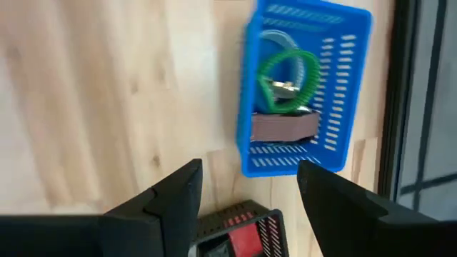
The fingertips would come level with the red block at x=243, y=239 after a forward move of 11 cm.
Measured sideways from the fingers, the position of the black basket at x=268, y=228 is 3 cm right.
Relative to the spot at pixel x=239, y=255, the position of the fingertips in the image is higher.
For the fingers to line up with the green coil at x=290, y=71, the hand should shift 5 cm right.
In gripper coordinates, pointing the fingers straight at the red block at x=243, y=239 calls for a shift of 1 cm right and 15 cm down.
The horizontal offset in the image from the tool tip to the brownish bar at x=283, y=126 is 4 cm right.
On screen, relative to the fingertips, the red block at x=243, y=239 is lower.
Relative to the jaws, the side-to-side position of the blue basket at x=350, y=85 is 11 cm right.
